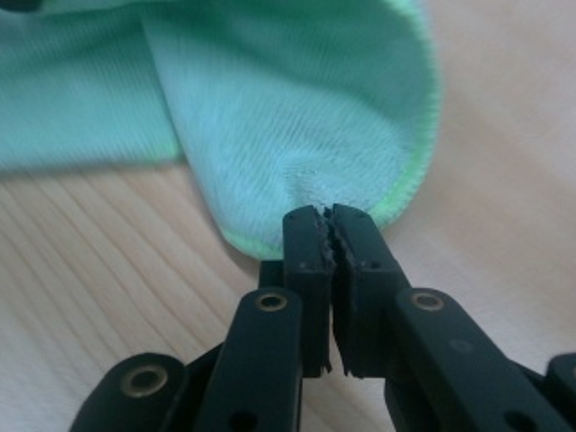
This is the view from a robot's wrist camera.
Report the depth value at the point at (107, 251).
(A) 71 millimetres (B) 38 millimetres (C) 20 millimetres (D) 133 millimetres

D

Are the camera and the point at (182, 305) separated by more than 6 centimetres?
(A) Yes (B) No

A

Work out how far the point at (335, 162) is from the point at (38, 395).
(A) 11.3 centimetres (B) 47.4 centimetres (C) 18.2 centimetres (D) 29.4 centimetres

A

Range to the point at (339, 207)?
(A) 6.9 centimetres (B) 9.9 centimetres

B

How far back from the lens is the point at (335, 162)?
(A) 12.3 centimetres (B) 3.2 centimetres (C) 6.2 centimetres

A

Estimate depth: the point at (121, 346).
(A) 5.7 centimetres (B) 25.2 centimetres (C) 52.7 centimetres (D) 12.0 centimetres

D

